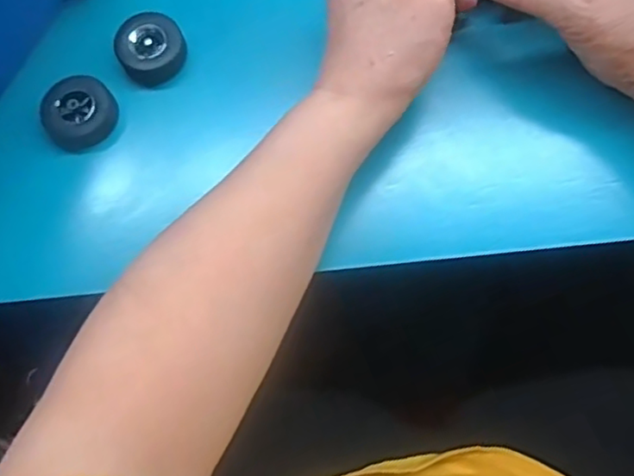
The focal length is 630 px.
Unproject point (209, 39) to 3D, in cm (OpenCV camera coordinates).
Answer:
(-6.4, -12.0, 36.6)

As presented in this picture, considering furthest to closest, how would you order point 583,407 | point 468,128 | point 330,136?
point 583,407 > point 468,128 > point 330,136

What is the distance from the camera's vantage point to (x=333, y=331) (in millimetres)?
567

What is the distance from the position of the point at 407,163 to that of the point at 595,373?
1.027ft

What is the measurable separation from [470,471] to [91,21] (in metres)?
0.38

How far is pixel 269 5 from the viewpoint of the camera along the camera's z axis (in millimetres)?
370

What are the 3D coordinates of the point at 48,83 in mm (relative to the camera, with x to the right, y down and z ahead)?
(-148, -88, 346)

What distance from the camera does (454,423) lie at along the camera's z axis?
55.6cm

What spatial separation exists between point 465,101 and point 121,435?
23.9 cm

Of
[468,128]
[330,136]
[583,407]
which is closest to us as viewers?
[330,136]

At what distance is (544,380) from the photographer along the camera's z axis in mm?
553

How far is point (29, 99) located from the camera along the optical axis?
34.6cm

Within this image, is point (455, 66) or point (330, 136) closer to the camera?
point (330, 136)

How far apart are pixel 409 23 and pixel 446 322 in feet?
1.14

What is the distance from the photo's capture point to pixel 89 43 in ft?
1.16

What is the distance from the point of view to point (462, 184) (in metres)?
0.34

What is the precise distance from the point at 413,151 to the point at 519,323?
285 millimetres

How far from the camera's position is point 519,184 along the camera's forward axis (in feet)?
1.12

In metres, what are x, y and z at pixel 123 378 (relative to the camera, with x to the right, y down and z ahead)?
(-0.073, 0.051, 0.251)

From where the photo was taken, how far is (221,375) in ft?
0.94

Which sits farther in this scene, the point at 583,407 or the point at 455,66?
the point at 583,407

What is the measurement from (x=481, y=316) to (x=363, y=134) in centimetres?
32.5
